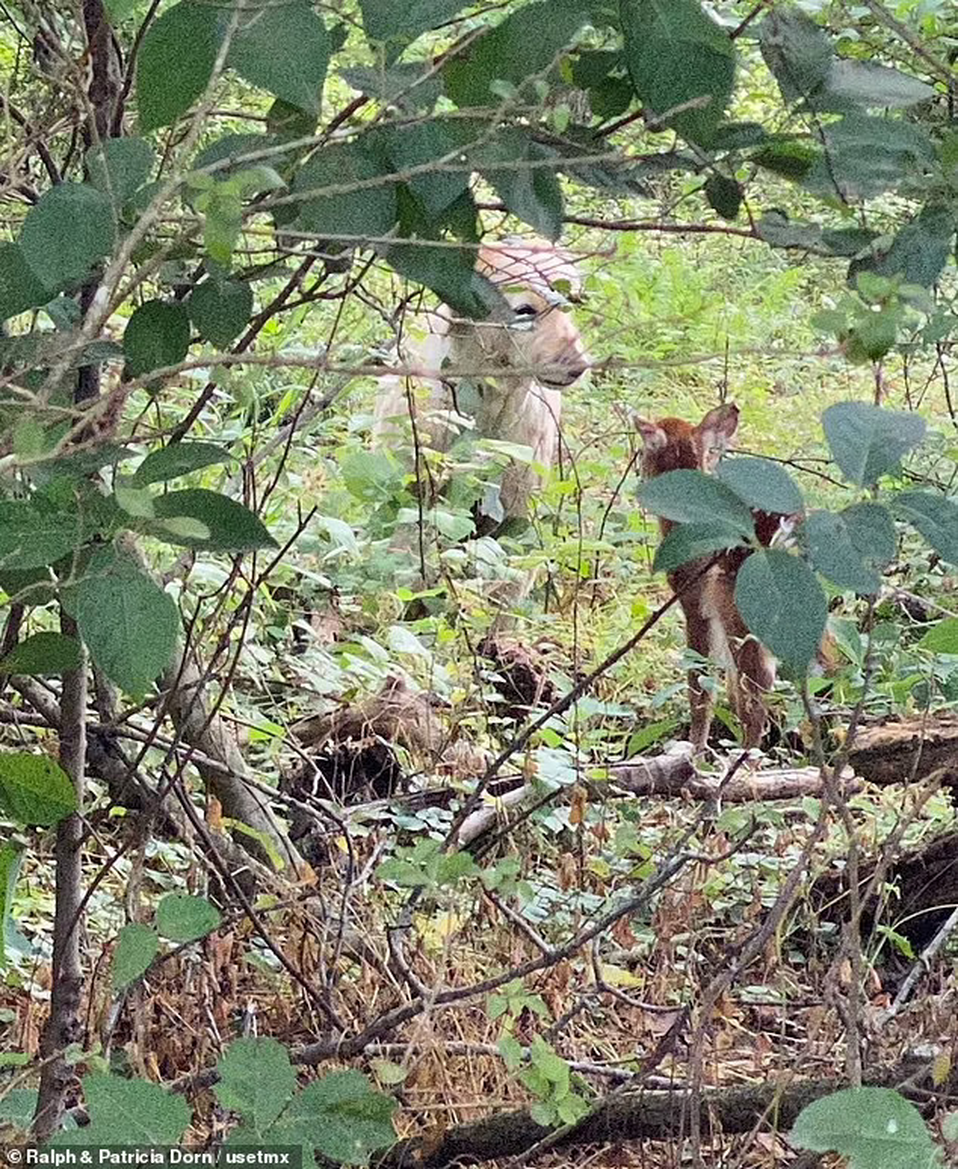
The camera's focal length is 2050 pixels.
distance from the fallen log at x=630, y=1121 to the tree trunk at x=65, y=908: 0.85 m
